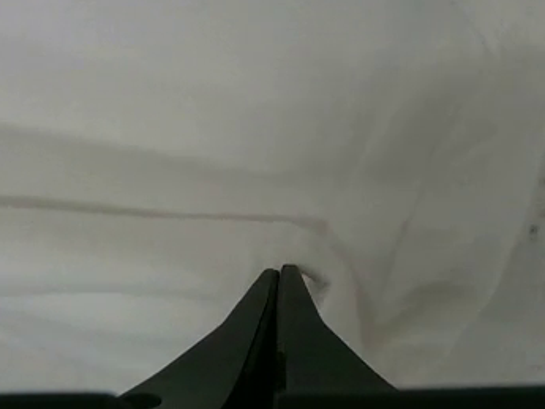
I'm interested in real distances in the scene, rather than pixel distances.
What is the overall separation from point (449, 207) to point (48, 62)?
0.146 m

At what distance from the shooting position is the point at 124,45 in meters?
0.199

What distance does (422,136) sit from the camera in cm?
15.7

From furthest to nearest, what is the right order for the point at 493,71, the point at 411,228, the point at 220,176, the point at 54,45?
the point at 54,45, the point at 220,176, the point at 411,228, the point at 493,71

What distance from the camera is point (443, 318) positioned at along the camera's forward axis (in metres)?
0.166

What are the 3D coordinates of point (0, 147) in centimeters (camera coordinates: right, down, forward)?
(-10.4, -2.2, 24.3)

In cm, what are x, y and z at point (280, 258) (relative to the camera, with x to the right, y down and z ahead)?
(0.3, 1.6, 18.9)

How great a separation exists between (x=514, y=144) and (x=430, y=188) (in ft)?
0.078

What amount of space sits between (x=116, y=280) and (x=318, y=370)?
0.511 ft

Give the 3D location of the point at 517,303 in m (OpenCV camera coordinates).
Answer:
(0.062, 0.025, 0.155)

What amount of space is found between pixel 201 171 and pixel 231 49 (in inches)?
1.55

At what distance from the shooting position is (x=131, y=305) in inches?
8.99

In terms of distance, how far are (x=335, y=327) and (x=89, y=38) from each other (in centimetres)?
12.3

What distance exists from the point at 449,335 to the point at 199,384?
10.3 cm

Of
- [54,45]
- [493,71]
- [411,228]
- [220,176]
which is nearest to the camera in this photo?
[493,71]

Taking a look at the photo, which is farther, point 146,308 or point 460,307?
point 146,308

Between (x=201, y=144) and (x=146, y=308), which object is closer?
(x=201, y=144)

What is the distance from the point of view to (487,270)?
6.16 inches

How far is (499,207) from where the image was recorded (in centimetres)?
15.1

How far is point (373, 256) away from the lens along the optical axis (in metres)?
0.172

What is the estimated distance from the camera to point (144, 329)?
0.748ft

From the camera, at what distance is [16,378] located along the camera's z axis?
28.2 centimetres

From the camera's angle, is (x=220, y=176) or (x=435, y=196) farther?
(x=220, y=176)
